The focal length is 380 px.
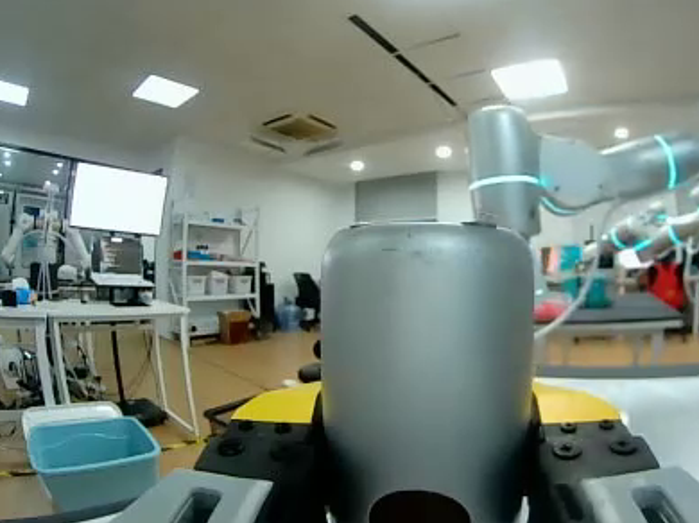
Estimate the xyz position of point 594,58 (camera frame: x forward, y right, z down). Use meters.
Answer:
(2.252, 1.899, -1.639)

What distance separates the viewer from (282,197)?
18.694ft

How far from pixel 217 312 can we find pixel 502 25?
14.670 feet

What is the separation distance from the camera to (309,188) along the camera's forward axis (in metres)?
6.029

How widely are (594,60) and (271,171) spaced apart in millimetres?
4541

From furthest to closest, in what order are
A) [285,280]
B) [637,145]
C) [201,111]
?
[285,280], [201,111], [637,145]

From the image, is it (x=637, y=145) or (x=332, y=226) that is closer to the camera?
(x=637, y=145)

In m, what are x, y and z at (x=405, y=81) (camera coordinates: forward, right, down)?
(3.095, 0.455, -1.605)

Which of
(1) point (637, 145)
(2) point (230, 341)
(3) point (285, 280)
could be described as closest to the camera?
(1) point (637, 145)

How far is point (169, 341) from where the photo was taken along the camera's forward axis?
418.4 cm

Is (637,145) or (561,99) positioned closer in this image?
(637,145)

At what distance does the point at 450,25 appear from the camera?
2212 millimetres

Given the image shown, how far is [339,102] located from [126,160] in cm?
349.7

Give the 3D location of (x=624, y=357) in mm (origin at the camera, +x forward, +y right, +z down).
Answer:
(2675, 2390, 945)

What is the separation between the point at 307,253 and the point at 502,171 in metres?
5.658

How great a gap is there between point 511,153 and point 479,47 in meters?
2.580

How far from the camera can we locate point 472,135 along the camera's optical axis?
1.630ft

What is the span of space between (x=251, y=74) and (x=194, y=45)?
2.118ft

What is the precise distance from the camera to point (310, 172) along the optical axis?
5.835m

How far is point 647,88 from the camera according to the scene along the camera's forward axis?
8.069 ft

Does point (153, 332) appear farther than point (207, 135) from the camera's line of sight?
No

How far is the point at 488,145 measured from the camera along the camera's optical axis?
47.2 centimetres

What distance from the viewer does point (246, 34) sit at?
2.420 meters
